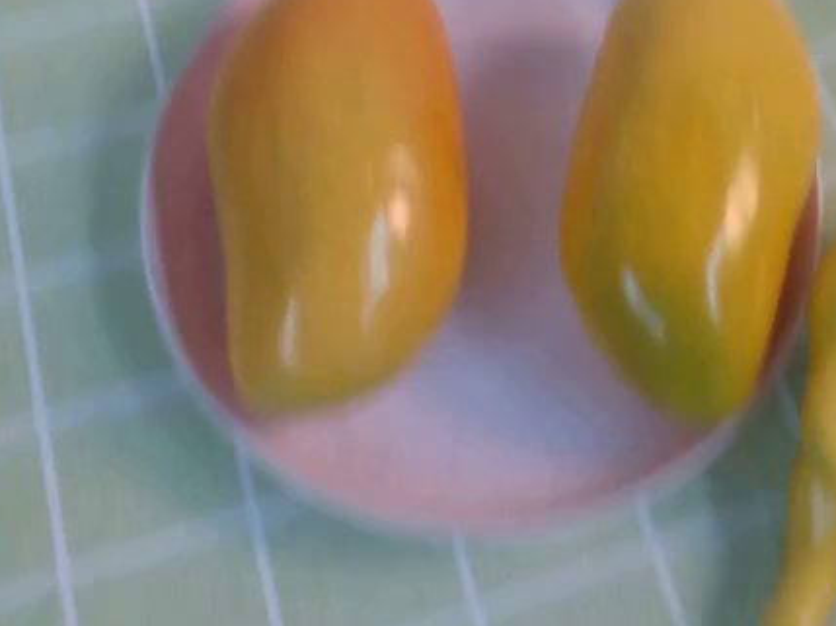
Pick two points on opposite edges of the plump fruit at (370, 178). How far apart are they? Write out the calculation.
Physical span ≈ 6.3 cm
Edges: (215, 194), (465, 169)
Span in pixels = sqrt((465 - 215)^2 + (194 - 169)^2) = 251 px
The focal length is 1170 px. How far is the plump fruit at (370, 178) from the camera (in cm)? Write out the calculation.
Depth = focal length * physical span / span in pixels = 1170 * 6.3 / 251 = 29.4 cm
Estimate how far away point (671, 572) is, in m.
0.297
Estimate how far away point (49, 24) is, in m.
0.364
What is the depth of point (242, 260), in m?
0.285
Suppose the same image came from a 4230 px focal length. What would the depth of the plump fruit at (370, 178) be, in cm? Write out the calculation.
Depth = focal length * physical span / span in pixels = 4230 * 6.3 / 251 = 106.2 cm
